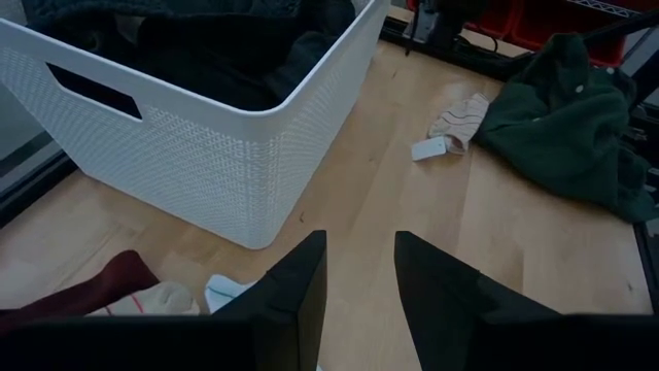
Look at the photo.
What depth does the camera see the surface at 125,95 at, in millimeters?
Measured from the camera, the surface at 125,95 is 247 millimeters away.

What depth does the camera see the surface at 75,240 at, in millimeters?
Measured from the camera, the surface at 75,240 is 352 millimeters away.

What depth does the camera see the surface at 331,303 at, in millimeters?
Measured from the camera, the surface at 331,303 is 348 millimeters away.

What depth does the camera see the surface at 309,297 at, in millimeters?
Measured from the camera, the surface at 309,297 is 69 millimeters away.

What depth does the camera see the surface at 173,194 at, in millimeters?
Measured from the camera, the surface at 173,194 is 333 millimeters away.

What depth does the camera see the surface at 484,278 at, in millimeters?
Measured from the camera, the surface at 484,278 is 72 millimeters away.

